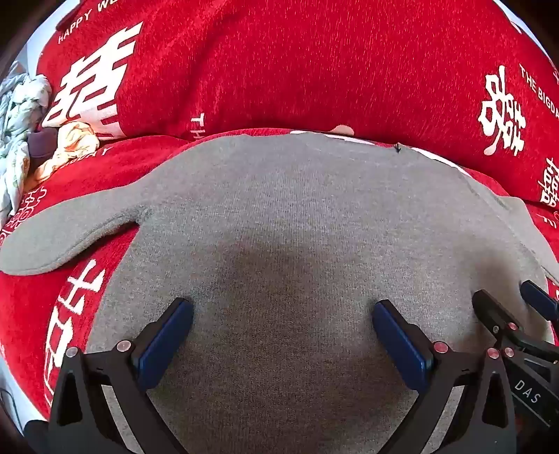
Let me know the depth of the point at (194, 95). Approx. 28.8 cm.
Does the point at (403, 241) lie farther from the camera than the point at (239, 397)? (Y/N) Y.
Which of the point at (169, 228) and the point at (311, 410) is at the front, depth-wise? The point at (311, 410).
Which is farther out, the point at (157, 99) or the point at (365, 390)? The point at (157, 99).
